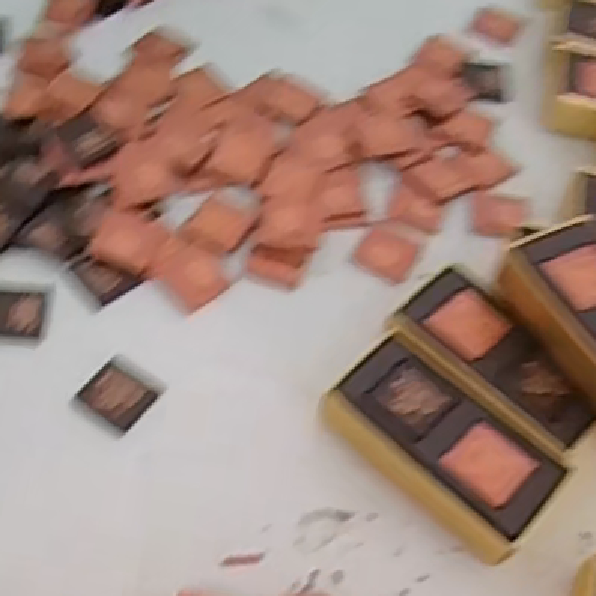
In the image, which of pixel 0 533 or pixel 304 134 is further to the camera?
pixel 304 134

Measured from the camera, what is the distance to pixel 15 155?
0.537 metres

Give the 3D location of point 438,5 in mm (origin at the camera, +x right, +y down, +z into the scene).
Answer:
(105, -219, 676)

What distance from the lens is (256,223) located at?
521 mm

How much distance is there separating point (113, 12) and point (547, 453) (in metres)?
0.429

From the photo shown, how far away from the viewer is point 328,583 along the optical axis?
407mm

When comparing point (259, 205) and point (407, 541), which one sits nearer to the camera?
point (407, 541)

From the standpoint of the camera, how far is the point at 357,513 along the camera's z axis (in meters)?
0.431

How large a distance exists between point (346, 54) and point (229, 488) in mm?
340

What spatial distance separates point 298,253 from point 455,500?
0.178m

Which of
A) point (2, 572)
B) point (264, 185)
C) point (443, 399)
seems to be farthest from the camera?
point (264, 185)

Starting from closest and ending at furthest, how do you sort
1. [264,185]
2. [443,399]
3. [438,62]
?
1. [443,399]
2. [264,185]
3. [438,62]

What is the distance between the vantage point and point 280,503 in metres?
0.431

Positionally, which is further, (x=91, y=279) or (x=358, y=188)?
(x=358, y=188)

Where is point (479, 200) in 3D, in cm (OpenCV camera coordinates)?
(11.4, -6.1, 56.5)

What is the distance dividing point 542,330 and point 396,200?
0.470ft

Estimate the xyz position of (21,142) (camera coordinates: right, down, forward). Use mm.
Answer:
(-172, -97, 544)

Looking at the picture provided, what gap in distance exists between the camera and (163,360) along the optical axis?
469mm

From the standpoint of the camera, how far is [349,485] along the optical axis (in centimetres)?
44.0

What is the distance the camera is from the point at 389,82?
62.1 centimetres

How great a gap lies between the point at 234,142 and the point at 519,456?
0.864 ft

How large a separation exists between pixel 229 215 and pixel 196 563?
0.214m

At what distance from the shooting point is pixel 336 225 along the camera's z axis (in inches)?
21.05
